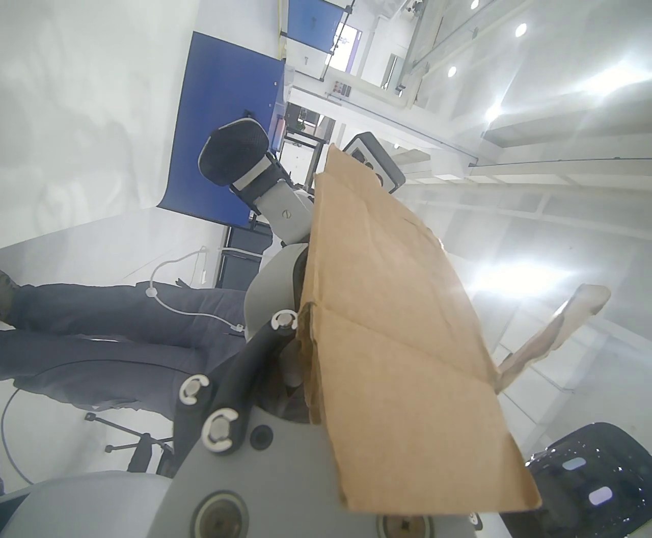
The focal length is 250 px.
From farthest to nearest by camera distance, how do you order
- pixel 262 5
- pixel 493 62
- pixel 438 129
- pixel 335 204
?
pixel 438 129 > pixel 493 62 > pixel 262 5 > pixel 335 204

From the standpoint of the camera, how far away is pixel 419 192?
6720 mm

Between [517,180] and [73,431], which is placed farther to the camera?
[517,180]

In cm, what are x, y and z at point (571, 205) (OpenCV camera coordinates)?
(424.4, -105.6, 376.5)

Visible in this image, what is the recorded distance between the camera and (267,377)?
0.078 metres

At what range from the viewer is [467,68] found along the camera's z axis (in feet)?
15.176

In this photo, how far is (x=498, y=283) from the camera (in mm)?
4425

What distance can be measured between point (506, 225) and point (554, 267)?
1181mm

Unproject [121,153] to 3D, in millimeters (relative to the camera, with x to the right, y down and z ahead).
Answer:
(-294, -174, 352)

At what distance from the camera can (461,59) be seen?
4691 mm

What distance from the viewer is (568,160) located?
143.90 inches

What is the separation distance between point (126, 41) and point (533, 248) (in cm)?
556.0

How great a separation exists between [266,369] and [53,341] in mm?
1023

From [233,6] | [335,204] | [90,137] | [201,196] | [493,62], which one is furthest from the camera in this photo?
[493,62]

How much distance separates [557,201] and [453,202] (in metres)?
2.048

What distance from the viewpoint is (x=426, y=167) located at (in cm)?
620.8

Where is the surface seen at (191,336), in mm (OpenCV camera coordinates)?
(-418, 226, 802)

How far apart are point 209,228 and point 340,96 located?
4483 millimetres

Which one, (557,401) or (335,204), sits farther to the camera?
(557,401)

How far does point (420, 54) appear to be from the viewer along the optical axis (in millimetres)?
5362

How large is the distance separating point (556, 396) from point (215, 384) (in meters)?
4.997

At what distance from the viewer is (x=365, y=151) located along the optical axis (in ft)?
0.785

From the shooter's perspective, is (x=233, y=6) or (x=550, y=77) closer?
(x=233, y=6)
